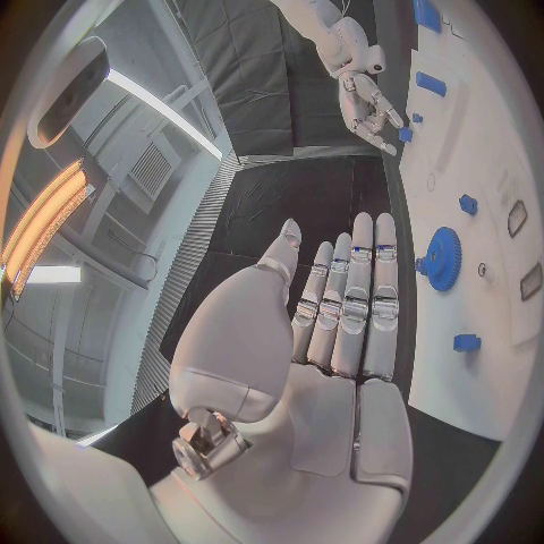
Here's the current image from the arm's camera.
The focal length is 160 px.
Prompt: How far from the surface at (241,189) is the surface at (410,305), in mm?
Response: 1295

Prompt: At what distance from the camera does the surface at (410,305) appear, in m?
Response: 0.195

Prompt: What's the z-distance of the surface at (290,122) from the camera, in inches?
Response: 36.9

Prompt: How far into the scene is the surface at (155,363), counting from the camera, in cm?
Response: 102.2

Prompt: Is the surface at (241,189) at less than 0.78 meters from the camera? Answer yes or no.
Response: No

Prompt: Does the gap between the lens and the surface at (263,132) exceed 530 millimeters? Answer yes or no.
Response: Yes

